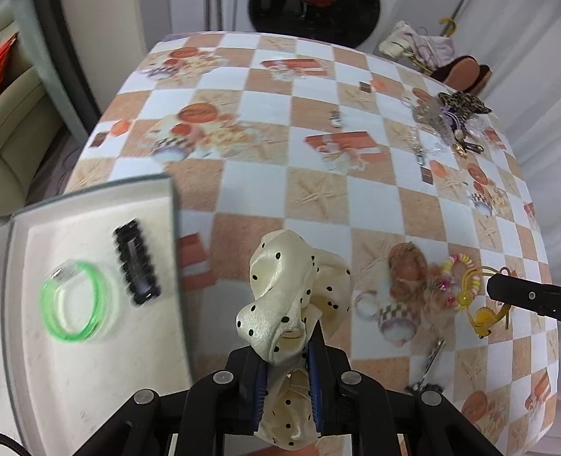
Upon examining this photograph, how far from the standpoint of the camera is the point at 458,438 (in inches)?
1.49

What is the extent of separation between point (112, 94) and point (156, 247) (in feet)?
3.018

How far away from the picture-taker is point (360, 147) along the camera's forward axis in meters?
0.302

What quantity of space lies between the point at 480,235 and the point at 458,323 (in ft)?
0.445

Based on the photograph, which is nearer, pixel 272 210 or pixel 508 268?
pixel 272 210

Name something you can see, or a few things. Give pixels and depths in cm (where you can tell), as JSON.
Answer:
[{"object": "small metal charm", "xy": [334, 117], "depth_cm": 31.7}, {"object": "dark clip", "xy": [427, 373], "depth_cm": 20.0}, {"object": "black hair clip", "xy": [135, 263], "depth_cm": 19.9}, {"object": "white tray", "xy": [87, 378], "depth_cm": 15.3}, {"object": "green bangle", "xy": [78, 301]}]

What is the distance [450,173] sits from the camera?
31.6 centimetres

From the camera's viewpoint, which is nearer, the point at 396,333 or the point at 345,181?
the point at 396,333

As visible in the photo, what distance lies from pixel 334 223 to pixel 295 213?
0.039 m

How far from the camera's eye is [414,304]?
0.751 ft

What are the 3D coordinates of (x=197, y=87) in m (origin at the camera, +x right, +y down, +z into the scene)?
(-0.114, -0.197, 0.312)

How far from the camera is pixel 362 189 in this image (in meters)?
0.275

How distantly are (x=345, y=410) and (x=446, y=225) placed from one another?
0.949 ft

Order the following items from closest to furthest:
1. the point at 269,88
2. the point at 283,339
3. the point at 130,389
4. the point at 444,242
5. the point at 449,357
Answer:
the point at 283,339
the point at 130,389
the point at 449,357
the point at 444,242
the point at 269,88

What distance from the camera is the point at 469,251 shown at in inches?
10.53

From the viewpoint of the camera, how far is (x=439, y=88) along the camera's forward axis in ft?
1.365

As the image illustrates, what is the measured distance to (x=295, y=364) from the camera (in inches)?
3.62

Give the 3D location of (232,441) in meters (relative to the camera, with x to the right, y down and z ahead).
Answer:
(-0.042, 0.173, 0.158)
